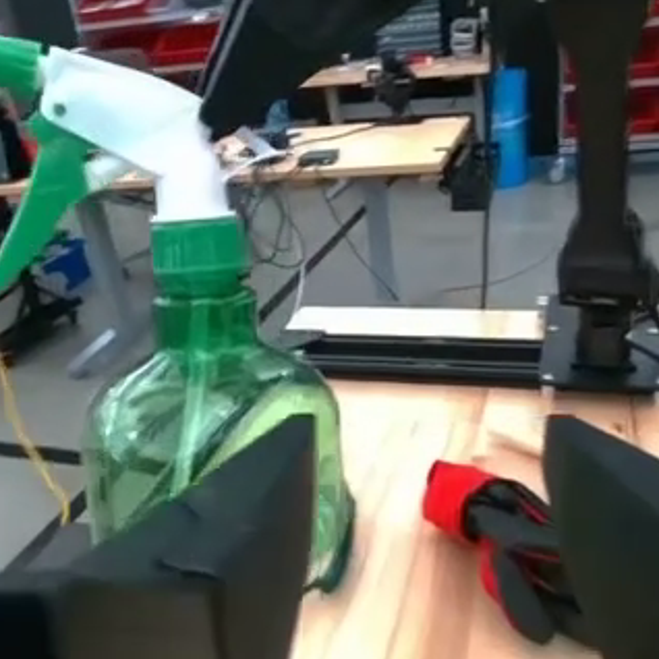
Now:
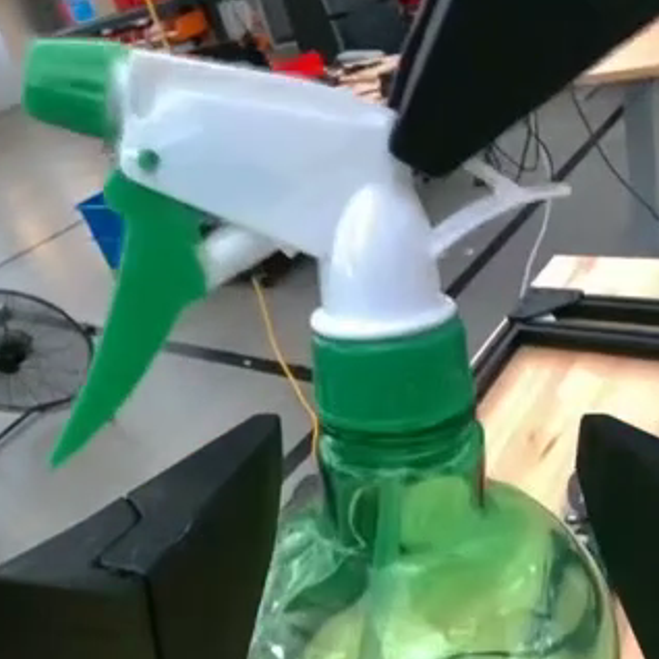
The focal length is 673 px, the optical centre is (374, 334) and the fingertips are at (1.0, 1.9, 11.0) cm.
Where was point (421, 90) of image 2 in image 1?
[217, 86]
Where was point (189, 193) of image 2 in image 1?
[83, 131]
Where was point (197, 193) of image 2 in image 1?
[88, 131]
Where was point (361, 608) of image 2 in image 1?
[183, 387]
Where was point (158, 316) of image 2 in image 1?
[54, 209]
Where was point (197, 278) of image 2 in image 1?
[82, 185]
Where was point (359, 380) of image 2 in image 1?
[181, 245]
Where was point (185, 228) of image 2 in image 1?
[78, 152]
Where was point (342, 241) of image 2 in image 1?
[178, 172]
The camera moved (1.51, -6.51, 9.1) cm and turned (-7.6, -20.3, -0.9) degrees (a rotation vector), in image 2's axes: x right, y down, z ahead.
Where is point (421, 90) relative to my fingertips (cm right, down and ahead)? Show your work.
Match in image 1: (217, 86)
Lens distortion: small
Corrected for the turn = (217, 86) rotated by (7.6, 20.3, 0.9) degrees = (462, -17)
Parallax in y = -17 - 90 = -107 px
Pixels from centre = -17 - 334 = -351 px
Depth = (focal length * move down - pixels from centre * move ahead) / parallax = (673 * (-6.51) - (-351) * 9.1) / (-107) = (-4381.23 - (-3194.1)) / (-107) = -1187.13 / (-107) = 11.1 cm
Right of the camera = (x - centre x) * depth / focal length = (421 - 374) * 11.1 / 673 = 0.8 cm
Down from the camera = (y - centre y) * depth / focal length = (90 - 334) * 11.1 / 673 = -4.0 cm
Offset = (right, down, depth) - fingertips = (0.8, -4.0, 11.1) - (1.0, 1.9, 11.0) = (-0.2, -5.9, 0.1) cm
Is that point where the fingertips would close? no
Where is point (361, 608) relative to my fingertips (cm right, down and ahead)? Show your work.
Match in image 1: (183, 387)
Lens distortion: small
Corrected for the turn = (183, 387) rotated by (7.6, 20.3, 0.9) degrees = (427, 295)
Parallax in y = 295 - 608 = -313 px
Pixels from centre = 295 - 334 = -39 px
Depth = (focal length * move down - pixels from centre * move ahead) / parallax = (673 * (-6.51) - (-39) * 9.1) / (-313) = (-4381.23 - (-354.9)) / (-313) = -4026.33 / (-313) = 12.9 cm
Right of the camera = (x - centre x) * depth / focal length = (361 - 374) * 12.9 / 673 = -0.2 cm
Down from the camera = (y - centre y) * depth / focal length = (608 - 334) * 12.9 / 673 = 5.3 cm
Offset = (right, down, depth) - fingertips = (-0.2, 5.3, 12.9) - (1.0, 1.9, 11.0) = (-1.2, 3.4, 1.9) cm
Is that point where the fingertips would close? no
